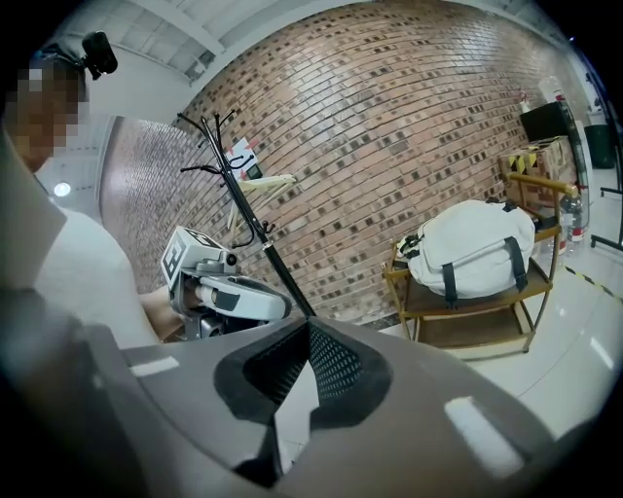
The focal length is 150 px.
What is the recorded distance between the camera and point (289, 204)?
0.88 metres

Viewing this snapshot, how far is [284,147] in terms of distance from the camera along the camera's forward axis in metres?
0.78

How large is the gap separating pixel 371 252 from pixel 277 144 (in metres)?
0.87

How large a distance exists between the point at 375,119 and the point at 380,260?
0.83 metres

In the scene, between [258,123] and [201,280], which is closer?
[201,280]

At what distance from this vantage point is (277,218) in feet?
3.03

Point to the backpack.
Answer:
(472, 248)

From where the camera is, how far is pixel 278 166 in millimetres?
820

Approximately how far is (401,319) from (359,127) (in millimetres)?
1010

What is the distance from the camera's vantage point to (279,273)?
0.64 m

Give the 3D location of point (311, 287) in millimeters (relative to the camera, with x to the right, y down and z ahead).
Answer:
(12, 289, 1024)

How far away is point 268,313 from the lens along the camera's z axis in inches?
5.24

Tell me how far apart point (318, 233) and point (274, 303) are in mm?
780

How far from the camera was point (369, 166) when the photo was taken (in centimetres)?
72.3

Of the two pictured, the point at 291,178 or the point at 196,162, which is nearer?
the point at 291,178

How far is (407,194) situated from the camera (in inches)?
28.33

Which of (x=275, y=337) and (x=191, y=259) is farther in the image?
(x=191, y=259)

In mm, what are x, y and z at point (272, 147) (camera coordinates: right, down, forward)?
(-234, -611, 788)
